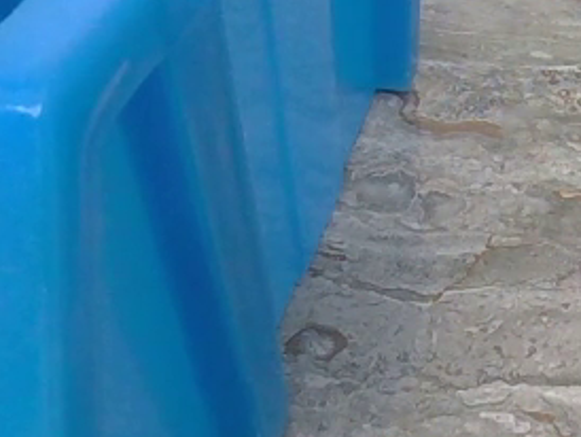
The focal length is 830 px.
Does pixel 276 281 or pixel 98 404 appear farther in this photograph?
pixel 276 281

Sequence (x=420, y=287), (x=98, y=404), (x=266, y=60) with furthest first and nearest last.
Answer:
(x=420, y=287) > (x=266, y=60) > (x=98, y=404)

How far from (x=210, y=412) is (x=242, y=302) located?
27mm

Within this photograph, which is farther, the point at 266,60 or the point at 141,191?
the point at 266,60

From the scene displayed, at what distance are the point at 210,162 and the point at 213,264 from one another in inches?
0.67

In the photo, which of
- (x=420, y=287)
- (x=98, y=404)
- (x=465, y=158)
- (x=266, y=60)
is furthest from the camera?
(x=465, y=158)

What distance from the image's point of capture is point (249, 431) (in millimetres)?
165

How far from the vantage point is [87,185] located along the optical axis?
9.3cm

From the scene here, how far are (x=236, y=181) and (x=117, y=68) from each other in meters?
0.047

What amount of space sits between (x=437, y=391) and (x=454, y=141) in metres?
0.092

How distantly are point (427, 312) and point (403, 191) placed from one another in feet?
0.151

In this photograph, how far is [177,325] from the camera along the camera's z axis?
0.457ft

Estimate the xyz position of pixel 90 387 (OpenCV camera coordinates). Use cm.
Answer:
(-2.3, 2.0, 10.0)

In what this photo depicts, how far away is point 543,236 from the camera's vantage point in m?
0.218

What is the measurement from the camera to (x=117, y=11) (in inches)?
3.84

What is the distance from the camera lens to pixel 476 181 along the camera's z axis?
0.237 m

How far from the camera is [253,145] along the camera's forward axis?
15.2cm

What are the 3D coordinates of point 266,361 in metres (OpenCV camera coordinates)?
(-0.005, 0.029, 0.166)

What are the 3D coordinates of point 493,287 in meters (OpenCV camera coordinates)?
(0.052, 0.017, 0.207)

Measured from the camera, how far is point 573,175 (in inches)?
9.25

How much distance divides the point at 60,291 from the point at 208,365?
0.062 metres

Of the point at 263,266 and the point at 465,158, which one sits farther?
the point at 465,158

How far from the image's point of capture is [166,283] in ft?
0.436
